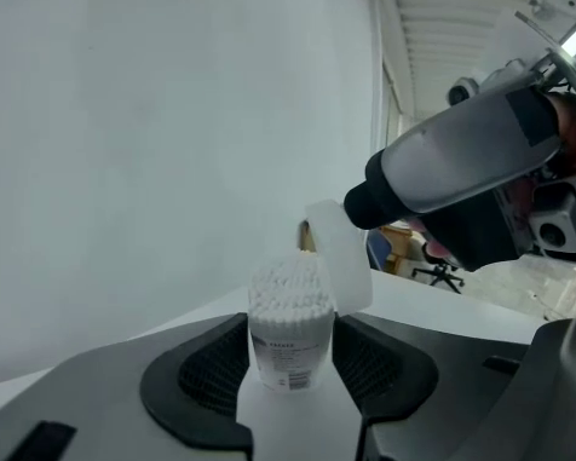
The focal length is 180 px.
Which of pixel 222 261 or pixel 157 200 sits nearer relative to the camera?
pixel 157 200

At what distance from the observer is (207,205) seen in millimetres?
287

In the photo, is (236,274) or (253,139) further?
(236,274)

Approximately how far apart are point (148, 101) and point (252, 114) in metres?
0.19

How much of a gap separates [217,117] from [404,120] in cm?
478.5

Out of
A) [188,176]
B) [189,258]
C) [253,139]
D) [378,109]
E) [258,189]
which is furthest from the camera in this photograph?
[378,109]

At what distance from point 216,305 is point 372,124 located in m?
1.31

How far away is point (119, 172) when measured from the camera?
16.9 centimetres

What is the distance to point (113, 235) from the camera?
178 mm

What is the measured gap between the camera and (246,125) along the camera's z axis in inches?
12.09

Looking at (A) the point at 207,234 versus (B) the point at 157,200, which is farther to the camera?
(A) the point at 207,234

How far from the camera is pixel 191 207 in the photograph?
26.5cm

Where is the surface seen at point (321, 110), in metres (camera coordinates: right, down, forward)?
(0.105, -0.374, 0.504)

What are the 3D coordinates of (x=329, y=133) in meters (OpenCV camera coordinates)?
(0.146, -0.336, 0.581)

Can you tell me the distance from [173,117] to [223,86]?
10.6cm

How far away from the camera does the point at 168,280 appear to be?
0.835 ft

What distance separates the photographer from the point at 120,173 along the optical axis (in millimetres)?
170

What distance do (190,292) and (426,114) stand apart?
5.41 meters

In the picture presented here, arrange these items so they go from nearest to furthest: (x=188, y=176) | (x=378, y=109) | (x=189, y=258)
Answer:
(x=188, y=176) → (x=189, y=258) → (x=378, y=109)

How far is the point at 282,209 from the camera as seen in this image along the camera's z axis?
0.46 metres

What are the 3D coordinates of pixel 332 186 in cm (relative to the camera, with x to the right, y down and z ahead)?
(17.2, -16.9, 68.9)

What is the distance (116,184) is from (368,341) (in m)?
0.28

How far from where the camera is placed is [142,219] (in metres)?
0.21
